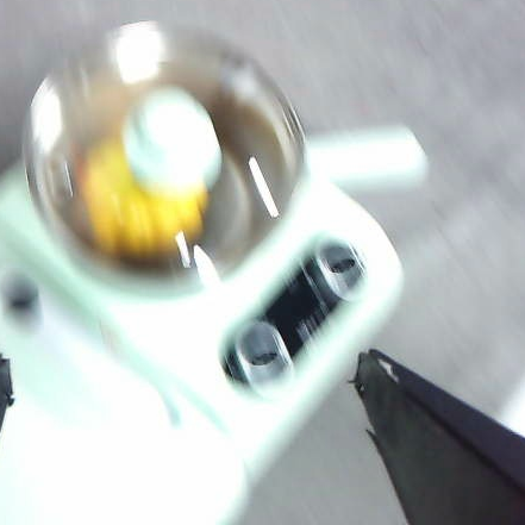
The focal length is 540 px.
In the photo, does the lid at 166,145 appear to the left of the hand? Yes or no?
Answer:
Yes
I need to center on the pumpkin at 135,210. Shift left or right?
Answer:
left
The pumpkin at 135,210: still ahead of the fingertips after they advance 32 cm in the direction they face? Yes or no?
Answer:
No
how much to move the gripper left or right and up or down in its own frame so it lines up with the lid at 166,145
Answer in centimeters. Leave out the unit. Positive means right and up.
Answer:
[-1.1, 2.2]
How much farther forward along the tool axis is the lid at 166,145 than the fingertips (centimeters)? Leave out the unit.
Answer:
15.8
